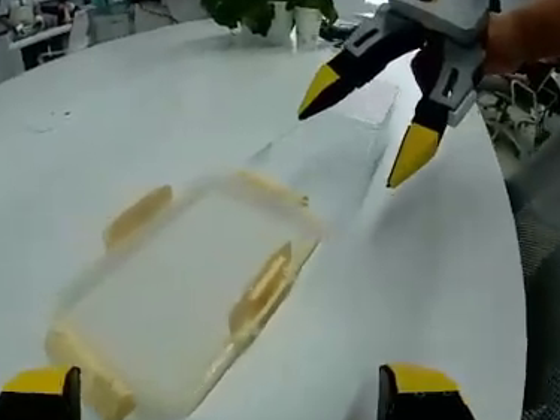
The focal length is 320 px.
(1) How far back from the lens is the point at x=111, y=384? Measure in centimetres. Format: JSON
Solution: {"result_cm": 12.2}
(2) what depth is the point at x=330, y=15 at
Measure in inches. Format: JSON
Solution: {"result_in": 28.8}
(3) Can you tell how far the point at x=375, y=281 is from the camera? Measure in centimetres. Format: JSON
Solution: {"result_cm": 20.2}
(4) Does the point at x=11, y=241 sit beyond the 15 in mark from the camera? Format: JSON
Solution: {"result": false}
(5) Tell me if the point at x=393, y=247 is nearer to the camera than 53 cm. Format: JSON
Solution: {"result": true}
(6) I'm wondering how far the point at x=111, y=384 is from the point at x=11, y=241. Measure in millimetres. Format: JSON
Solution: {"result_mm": 171}
